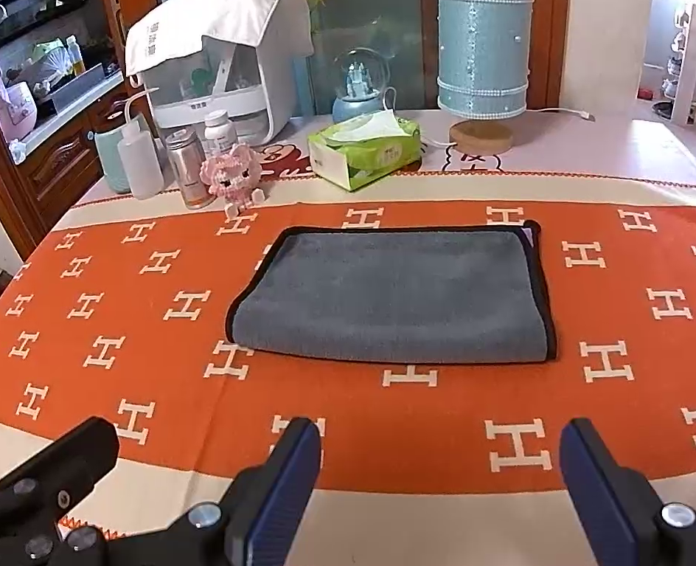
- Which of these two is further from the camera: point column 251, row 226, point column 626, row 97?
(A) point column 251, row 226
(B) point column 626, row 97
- B
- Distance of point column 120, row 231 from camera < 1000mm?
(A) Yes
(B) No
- A
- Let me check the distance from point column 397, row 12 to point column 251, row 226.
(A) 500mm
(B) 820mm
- A
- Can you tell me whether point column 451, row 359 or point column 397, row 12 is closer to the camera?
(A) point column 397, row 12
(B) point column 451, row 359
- B
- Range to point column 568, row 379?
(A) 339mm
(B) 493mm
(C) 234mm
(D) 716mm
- A
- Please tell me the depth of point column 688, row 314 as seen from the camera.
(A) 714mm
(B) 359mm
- B
